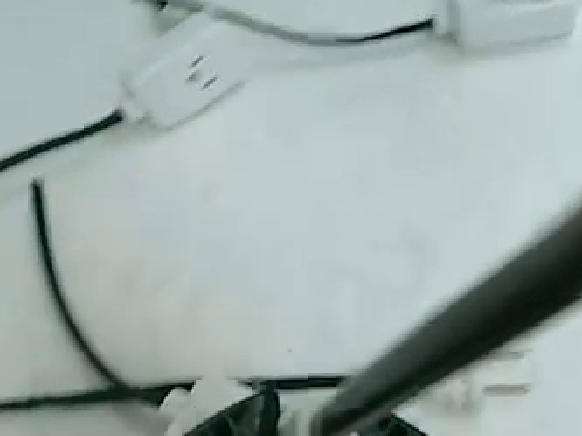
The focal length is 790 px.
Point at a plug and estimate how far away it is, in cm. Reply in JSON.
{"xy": [201, 60], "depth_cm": 31.2}
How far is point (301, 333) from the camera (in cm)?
26.9
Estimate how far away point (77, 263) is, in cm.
29.8
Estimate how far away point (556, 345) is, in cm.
25.0
